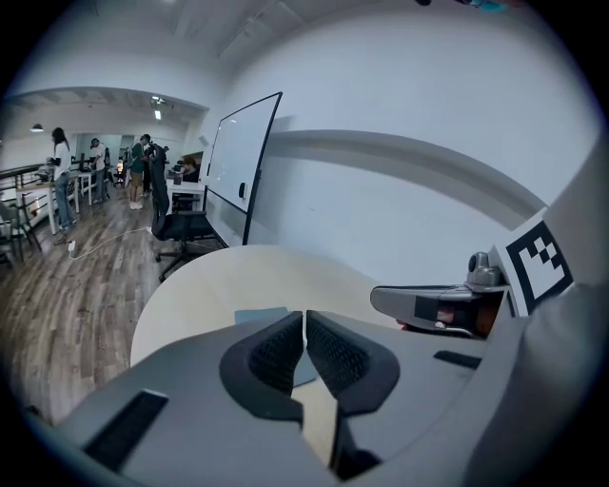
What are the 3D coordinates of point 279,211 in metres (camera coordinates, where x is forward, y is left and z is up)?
(1.274, 0.226, 0.278)

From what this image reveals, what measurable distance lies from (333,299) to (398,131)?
0.848 metres

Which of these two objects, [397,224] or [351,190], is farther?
[351,190]

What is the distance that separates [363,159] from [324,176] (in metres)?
0.297

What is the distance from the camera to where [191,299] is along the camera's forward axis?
346 millimetres

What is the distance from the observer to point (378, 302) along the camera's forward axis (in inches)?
5.36

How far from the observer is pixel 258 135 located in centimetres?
90.0

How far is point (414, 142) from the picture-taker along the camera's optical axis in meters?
0.514

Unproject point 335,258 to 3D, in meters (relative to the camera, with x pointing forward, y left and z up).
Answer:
(0.970, -0.213, -0.110)

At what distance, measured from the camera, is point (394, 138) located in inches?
22.39

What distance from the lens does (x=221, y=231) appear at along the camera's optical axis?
7.093ft

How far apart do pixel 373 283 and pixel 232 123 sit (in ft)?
6.438

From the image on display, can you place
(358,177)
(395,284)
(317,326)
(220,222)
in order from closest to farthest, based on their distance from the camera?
1. (317,326)
2. (395,284)
3. (358,177)
4. (220,222)

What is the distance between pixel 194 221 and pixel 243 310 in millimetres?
1437

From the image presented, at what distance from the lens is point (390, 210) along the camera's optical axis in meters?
0.730

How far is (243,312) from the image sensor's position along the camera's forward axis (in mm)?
377

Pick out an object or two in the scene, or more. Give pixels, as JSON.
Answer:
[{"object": "office", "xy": [62, 175]}, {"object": "notebook", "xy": [261, 315]}]

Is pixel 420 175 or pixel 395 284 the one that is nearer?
pixel 420 175
